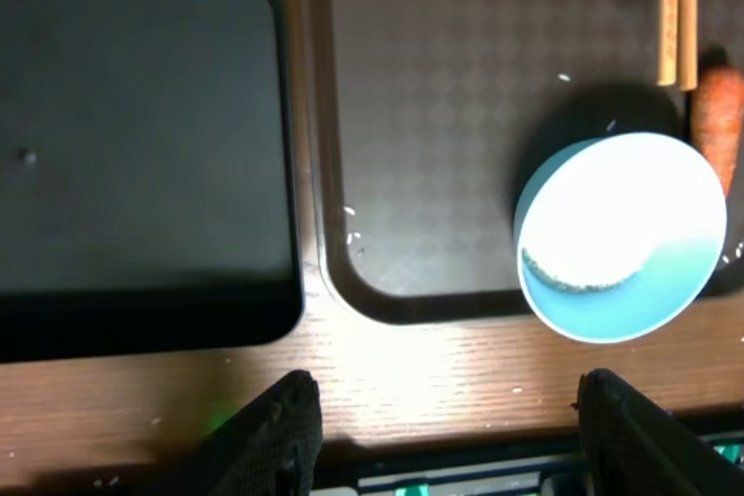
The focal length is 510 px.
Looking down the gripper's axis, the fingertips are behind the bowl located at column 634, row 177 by 21.0 cm.
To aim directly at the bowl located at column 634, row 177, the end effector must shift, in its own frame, down.
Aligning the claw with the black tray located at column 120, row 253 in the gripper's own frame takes 17.5 cm left and 6.6 cm down.
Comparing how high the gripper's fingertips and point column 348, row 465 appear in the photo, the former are higher.
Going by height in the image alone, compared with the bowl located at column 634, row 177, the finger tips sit lower.
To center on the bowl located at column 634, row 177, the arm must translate right.
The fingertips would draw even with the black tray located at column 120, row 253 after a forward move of 16.4 cm.
